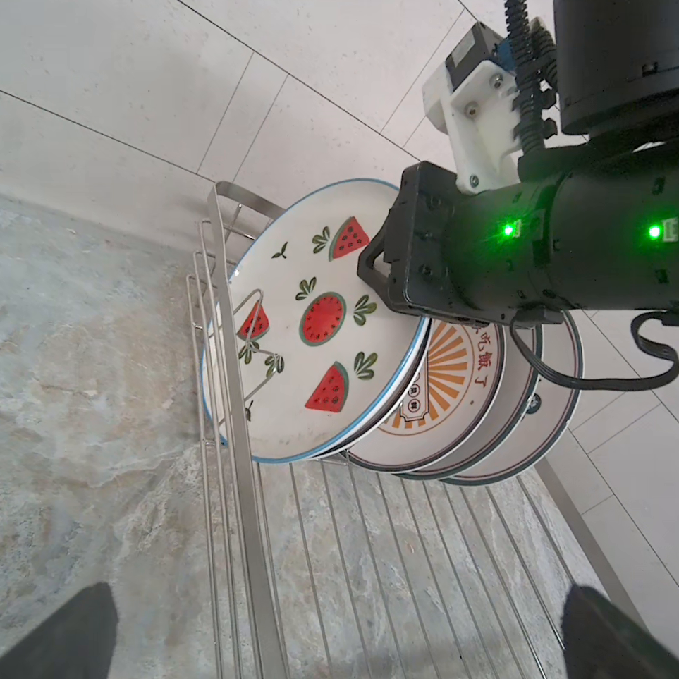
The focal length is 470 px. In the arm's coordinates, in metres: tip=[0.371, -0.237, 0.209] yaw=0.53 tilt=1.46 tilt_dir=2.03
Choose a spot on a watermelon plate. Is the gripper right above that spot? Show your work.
Watermelon plate: pixel (312, 328)
Where the gripper would land: below the image
Offset right in the image ≈ 0.039 m
Offset up in the image ≈ 0.237 m
Image right, in the arm's axes = (cos(yaw), sin(yaw)) = (cos(0.53), sin(0.53)) = (0.863, 0.506)
Image up, in the arm's axes = (-sin(yaw), cos(yaw)) = (-0.506, 0.863)
Move = offset right × image right + offset up × image up = 0.039 × (0.863, 0.506) + 0.237 × (-0.506, 0.863) = (-0.086, 0.224) m
Goal = tip + move = (0.371, -0.237) + (-0.086, 0.224) = (0.285, -0.013) m
Distance to move = √((-0.086)² + 0.224²) = 0.240 m
Lined up (within 0.02 m)? 0.240 ≥ 0.02, so no
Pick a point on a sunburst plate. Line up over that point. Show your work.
Sunburst plate: pixel (445, 387)
Where the gripper would land: below the image
Offset right in the image ≈ 0.167 m
Offset up in the image ≈ 0.255 m
Image right, in the arm's axes = (cos(yaw), sin(yaw)) = (cos(0.53), sin(0.53)) = (0.863, 0.506)
Image up, in the arm's axes = (-sin(yaw), cos(yaw)) = (-0.506, 0.863)
Move = offset right × image right + offset up × image up = 0.167 × (0.863, 0.506) + 0.255 × (-0.506, 0.863) = (0.015, 0.305) m
Goal = tip + move = (0.371, -0.237) + (0.015, 0.305) = (0.386, 0.068) m
Distance to move = √(0.015² + 0.305²) = 0.305 m
Lined up before the move (within 0.02 m)? 0.305 ≥ 0.02, so no
